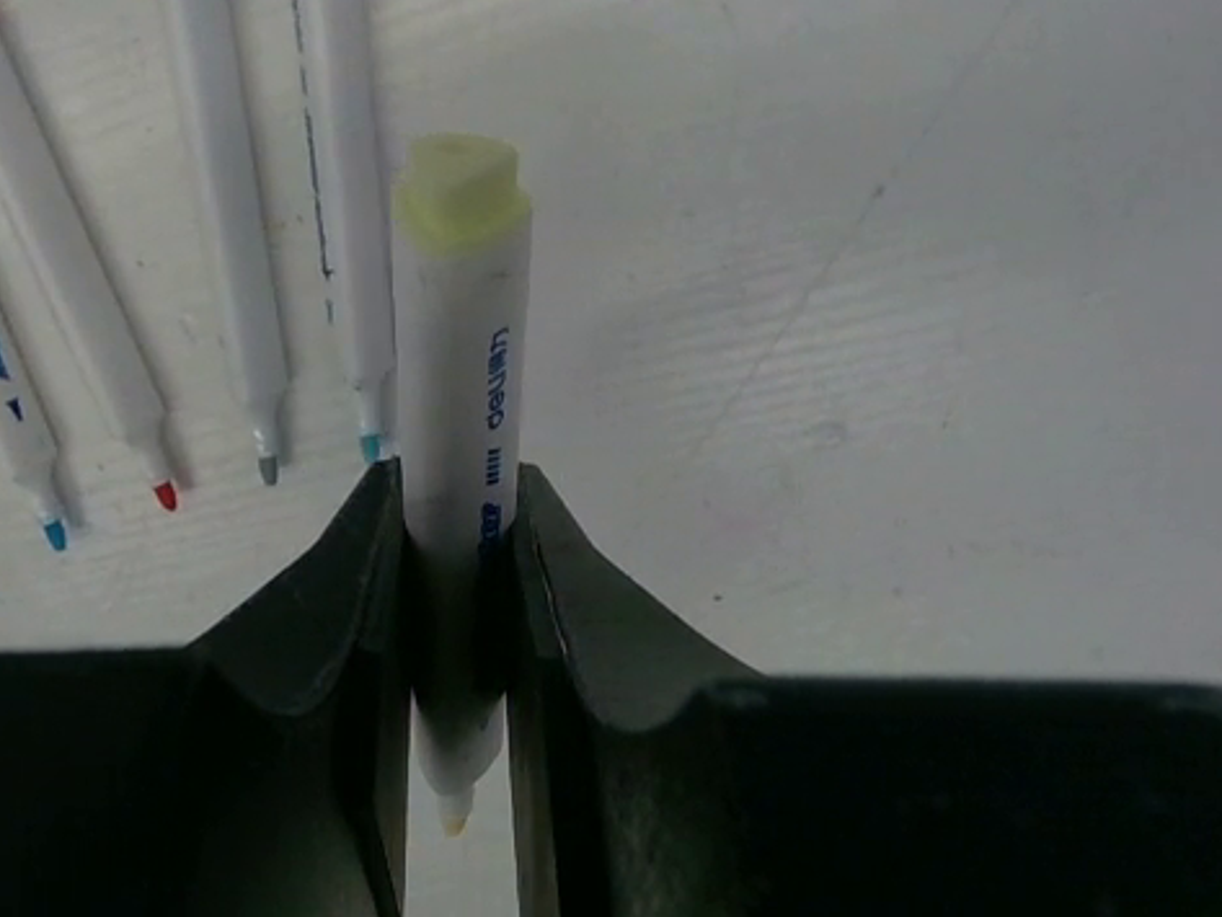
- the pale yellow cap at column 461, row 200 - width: 0.012 m
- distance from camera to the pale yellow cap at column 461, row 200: 0.091 m
